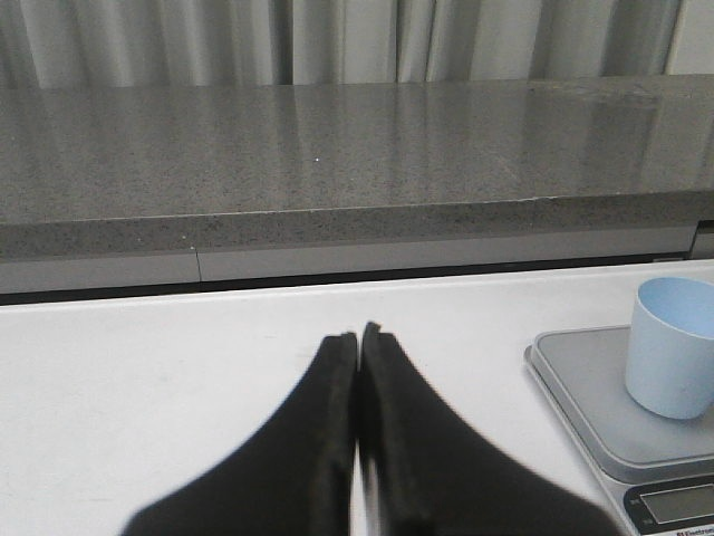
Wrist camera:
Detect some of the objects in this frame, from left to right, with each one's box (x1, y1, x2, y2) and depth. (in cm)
- gray digital scale: [525, 326, 714, 536]; 36.7 cm
- light blue cup: [625, 277, 714, 419]; 37.2 cm

